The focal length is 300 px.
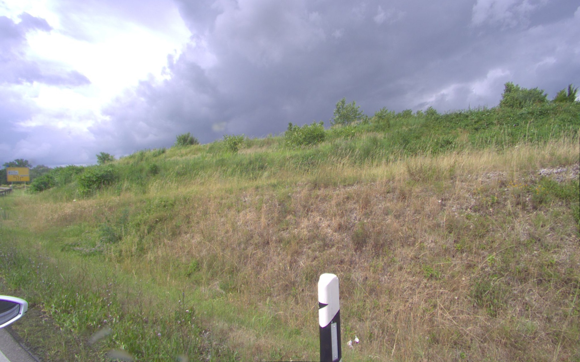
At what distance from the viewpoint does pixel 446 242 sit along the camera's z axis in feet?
16.2

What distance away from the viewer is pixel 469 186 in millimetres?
5935

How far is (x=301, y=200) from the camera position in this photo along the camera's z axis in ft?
24.7

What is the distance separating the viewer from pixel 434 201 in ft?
19.4

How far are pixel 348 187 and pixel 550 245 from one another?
13.4ft

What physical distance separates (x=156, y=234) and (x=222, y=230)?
246cm

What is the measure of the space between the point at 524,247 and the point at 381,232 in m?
2.14

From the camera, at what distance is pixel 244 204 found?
27.9 ft

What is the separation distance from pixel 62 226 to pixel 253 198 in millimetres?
7766

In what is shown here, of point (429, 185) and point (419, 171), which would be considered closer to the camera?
point (429, 185)

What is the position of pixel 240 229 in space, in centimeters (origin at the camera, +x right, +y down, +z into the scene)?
(-123, 103, 741)

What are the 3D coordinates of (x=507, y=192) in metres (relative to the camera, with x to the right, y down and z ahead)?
(3.98, 0.10, 5.44)

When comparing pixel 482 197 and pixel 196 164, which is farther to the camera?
pixel 196 164

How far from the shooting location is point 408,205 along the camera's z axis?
241 inches

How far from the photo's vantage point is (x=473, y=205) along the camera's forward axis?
548 cm

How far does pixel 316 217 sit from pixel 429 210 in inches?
93.4

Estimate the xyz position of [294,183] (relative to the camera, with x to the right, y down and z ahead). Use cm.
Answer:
(13, -8, 921)

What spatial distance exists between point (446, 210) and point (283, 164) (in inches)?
454

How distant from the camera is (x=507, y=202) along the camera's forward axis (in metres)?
5.29

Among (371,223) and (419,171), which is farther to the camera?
(419,171)

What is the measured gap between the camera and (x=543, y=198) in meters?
4.92

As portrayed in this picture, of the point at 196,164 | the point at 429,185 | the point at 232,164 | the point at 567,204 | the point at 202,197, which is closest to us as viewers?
the point at 567,204

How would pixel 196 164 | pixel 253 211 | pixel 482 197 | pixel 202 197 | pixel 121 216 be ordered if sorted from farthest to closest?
pixel 196 164, pixel 121 216, pixel 202 197, pixel 253 211, pixel 482 197
